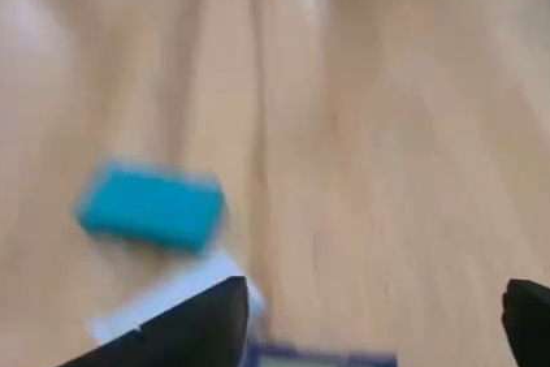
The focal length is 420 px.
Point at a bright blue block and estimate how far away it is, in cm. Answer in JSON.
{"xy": [146, 204], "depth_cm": 20.4}
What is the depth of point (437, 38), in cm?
34.4
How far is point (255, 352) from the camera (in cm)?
17.5
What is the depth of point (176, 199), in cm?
20.7
